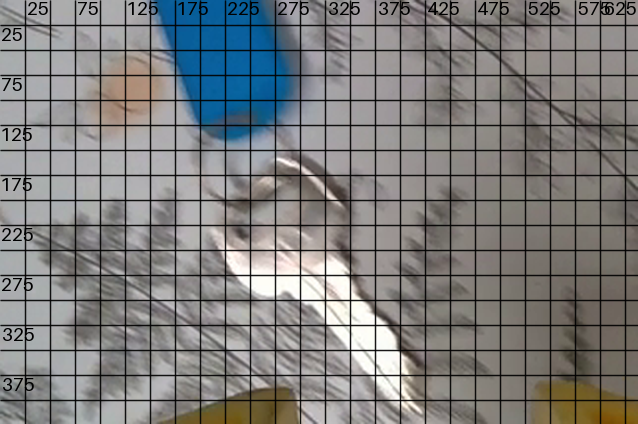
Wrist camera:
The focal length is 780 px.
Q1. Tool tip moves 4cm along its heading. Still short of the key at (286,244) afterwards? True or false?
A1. true

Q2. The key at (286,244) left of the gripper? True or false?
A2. true

